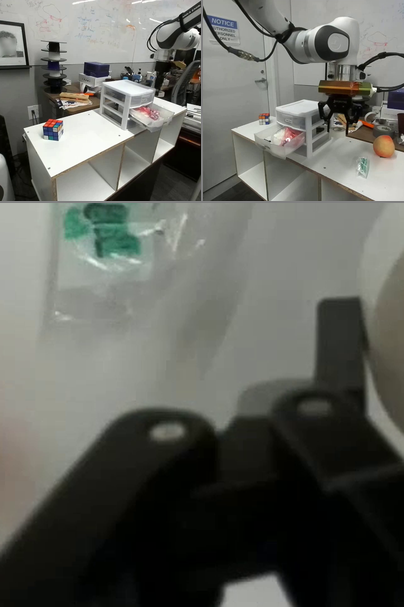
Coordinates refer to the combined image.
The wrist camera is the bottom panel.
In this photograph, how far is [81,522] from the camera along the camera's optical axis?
103 mm

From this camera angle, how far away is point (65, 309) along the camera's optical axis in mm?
287

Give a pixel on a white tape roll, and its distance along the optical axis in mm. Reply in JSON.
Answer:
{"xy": [400, 236], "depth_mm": 149}

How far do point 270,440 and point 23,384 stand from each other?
0.615 ft

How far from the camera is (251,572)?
0.403ft

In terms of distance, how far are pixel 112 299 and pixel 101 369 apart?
2.4 centimetres

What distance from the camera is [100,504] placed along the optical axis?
10.6cm

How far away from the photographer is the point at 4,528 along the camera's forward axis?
1.068 feet

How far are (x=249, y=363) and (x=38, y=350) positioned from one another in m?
0.065

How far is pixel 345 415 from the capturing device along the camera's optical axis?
0.121m

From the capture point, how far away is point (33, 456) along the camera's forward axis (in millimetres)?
312

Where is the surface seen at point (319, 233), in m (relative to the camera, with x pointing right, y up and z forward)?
(0.035, 0.051, 0.269)

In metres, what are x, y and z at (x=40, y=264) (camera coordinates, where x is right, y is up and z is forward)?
(-0.047, 0.042, 0.280)

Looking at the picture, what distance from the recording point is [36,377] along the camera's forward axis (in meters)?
0.298

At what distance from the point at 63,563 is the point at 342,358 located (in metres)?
0.058
